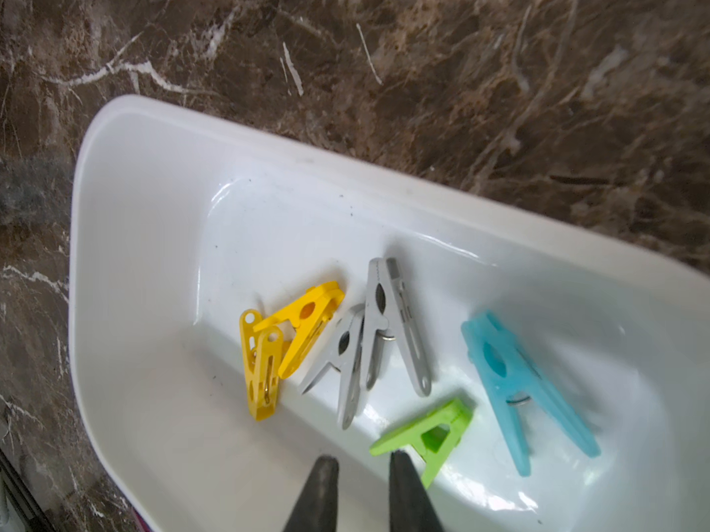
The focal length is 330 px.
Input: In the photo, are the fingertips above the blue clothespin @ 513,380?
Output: nope
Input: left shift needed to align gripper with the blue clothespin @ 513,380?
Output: nope
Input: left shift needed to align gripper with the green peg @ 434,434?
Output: nope
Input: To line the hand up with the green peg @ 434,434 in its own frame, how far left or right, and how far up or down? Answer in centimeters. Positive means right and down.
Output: (3.0, 2.7)
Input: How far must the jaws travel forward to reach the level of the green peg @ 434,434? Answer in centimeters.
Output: 3.6
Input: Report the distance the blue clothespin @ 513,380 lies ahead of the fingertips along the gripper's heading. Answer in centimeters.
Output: 2.8
